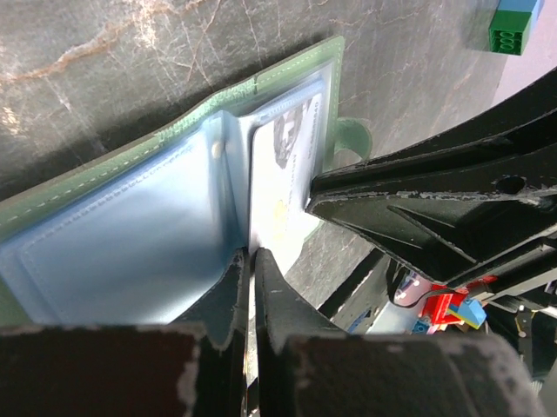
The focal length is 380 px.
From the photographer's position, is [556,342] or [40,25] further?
[556,342]

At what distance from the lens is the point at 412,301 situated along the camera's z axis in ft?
1.70

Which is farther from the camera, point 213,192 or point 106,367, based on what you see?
point 213,192

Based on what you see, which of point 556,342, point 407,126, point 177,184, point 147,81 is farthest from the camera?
point 556,342

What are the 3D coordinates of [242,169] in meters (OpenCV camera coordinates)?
(-0.014, -0.015, 0.143)

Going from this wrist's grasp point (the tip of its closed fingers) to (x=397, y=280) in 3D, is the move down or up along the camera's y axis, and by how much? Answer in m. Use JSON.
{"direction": "down", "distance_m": 0.063}

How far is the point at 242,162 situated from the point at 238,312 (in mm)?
70

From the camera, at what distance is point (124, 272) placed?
0.382ft

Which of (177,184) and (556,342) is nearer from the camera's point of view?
(177,184)

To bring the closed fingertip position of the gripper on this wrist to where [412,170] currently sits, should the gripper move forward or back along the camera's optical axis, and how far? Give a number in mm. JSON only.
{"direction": "forward", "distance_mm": 21}

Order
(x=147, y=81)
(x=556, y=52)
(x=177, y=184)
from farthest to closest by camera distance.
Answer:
(x=556, y=52) > (x=177, y=184) > (x=147, y=81)

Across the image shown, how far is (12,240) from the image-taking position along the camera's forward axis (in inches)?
3.41

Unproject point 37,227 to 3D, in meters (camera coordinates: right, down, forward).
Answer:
(-0.060, 0.005, 0.091)

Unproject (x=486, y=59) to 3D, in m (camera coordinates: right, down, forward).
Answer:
(0.240, -0.173, 0.448)

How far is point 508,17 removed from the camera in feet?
1.28

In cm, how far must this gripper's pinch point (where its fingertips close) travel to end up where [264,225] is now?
1.8

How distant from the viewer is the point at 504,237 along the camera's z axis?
166 mm

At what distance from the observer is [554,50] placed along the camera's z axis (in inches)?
22.27

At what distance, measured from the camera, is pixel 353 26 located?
17.3 cm

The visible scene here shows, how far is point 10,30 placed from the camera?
0.07 m

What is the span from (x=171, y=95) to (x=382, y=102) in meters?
0.16

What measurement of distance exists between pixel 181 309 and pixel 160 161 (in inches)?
2.40

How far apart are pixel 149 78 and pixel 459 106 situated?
412 millimetres

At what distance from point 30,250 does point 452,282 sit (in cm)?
17.8

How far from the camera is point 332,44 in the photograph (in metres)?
0.16

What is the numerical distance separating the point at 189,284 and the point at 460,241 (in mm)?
123

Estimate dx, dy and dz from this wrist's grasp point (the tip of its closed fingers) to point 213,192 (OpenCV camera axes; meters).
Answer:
(-0.014, -0.025, -0.010)
